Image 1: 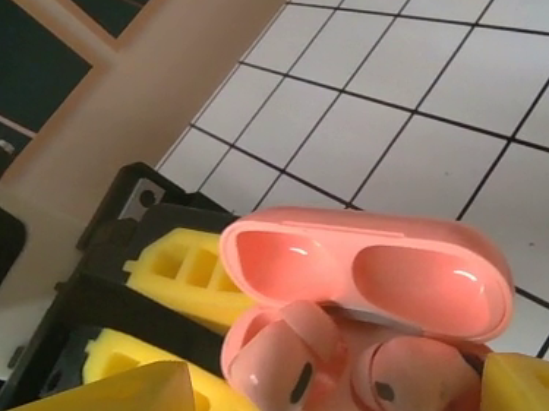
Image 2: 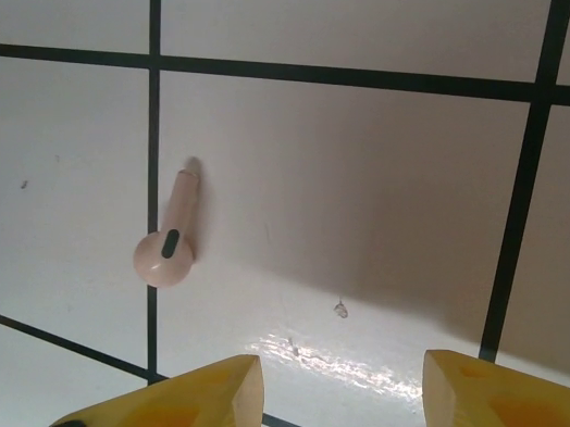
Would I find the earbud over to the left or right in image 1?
Right.
